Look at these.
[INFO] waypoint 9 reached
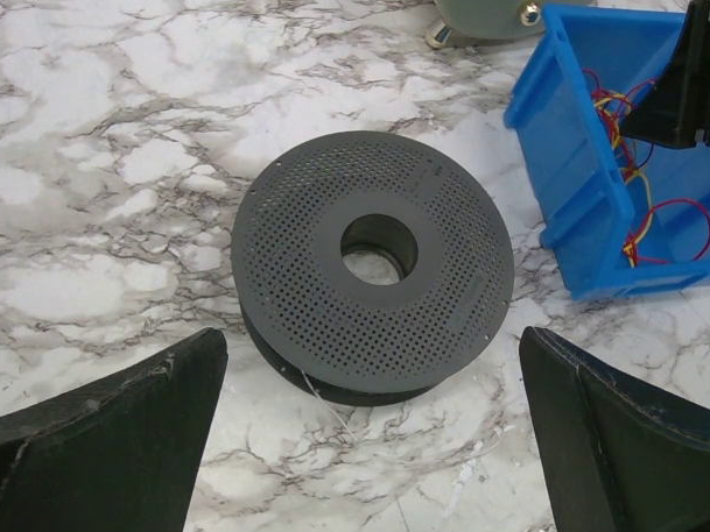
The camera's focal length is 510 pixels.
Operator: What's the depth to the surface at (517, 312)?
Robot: Around 41.8 cm.
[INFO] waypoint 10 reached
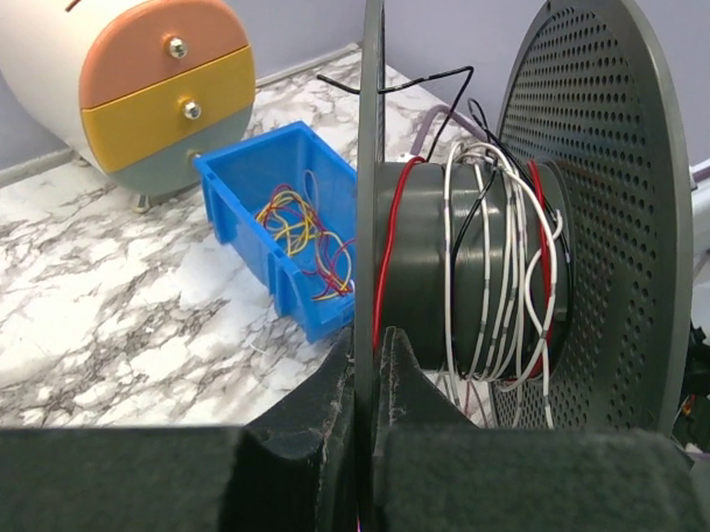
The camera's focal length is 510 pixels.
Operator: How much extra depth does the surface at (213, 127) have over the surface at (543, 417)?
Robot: Around 50.1 cm.
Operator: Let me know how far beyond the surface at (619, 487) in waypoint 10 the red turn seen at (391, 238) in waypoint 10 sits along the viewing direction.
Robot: Around 12.0 cm.
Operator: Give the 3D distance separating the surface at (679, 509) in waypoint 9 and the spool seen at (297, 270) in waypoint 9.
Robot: Around 28.9 cm.
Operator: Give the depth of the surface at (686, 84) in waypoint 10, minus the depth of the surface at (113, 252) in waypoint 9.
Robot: 26.6 cm.
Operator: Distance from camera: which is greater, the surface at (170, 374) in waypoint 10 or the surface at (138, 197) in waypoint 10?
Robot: The surface at (138, 197) in waypoint 10.
